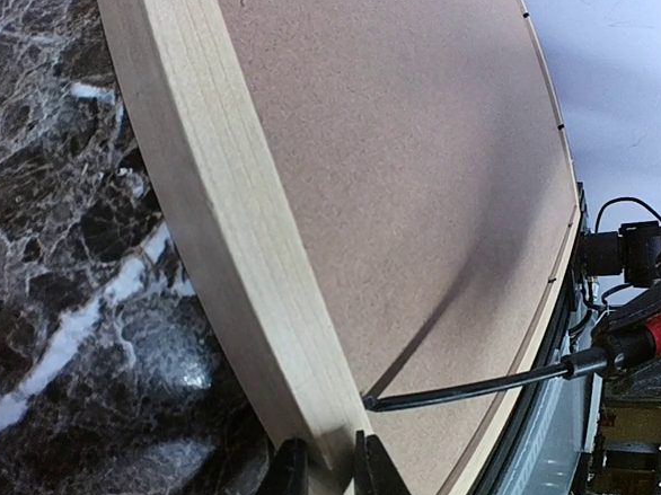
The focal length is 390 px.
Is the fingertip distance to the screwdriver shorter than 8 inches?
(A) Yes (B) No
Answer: (A) Yes
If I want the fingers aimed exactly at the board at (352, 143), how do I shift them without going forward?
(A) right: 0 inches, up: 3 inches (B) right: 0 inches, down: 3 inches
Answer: (A) right: 0 inches, up: 3 inches
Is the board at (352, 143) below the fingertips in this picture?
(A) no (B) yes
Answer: (A) no
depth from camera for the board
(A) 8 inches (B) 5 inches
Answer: (B) 5 inches
